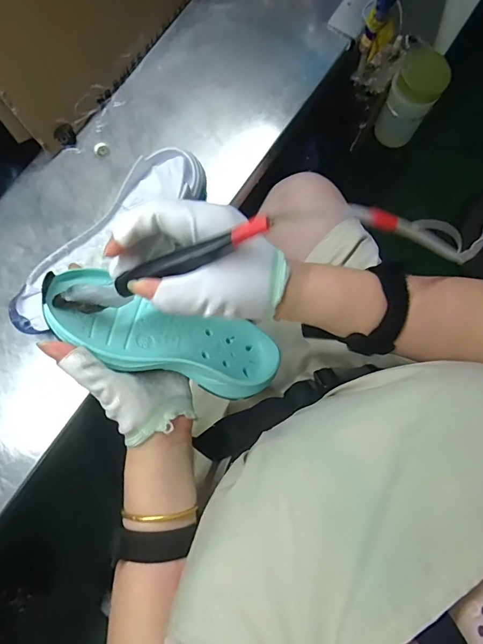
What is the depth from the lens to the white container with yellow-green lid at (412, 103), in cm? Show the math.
Edges: (438, 52), (378, 142)
Real size across the line of sight ≈ 16.8 cm
Size in pixels = √((438 - 378)² + (142 - 52)²) = 108 px
Focal length ≈ 410 px
Depth = focal length · real size / size in pixels = 410 · 16.8 / 108 = 63.8 cm
